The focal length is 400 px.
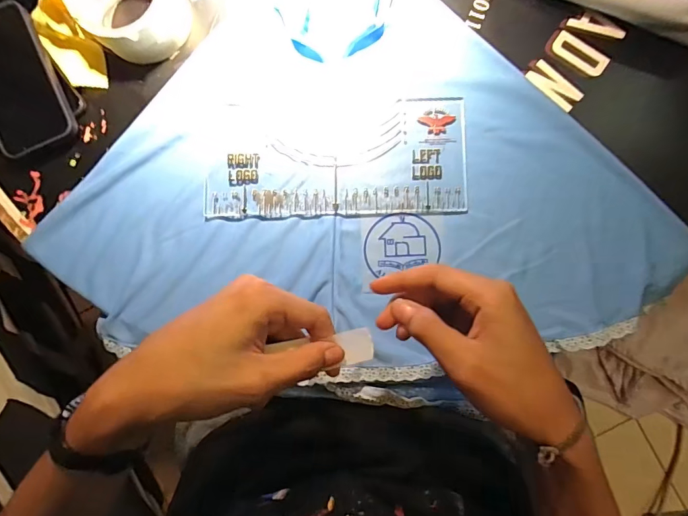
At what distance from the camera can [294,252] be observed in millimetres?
393

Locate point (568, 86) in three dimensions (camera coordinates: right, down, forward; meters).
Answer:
(0.230, -0.175, 0.391)

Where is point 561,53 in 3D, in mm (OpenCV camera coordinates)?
(224, -210, 395)

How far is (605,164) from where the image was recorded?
367 millimetres

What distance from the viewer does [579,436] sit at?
224mm

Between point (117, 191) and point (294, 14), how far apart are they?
0.834ft

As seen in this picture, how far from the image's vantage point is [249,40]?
1.361ft

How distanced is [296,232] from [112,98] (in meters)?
0.246

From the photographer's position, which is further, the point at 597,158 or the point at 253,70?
the point at 253,70

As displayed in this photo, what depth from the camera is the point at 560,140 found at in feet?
1.214

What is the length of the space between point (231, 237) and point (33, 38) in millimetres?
281

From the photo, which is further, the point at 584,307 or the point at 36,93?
the point at 36,93

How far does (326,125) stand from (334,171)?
0.158 ft

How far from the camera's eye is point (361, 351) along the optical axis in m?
0.262

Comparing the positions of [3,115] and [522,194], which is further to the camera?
[3,115]

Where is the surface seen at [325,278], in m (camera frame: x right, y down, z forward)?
(-0.017, 0.020, 0.387)

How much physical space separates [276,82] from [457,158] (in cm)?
20.0

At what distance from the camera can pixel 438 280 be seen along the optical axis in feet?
0.832

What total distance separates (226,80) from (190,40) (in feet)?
0.227

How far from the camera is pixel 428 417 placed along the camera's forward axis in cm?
38.6

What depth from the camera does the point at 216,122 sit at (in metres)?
0.409
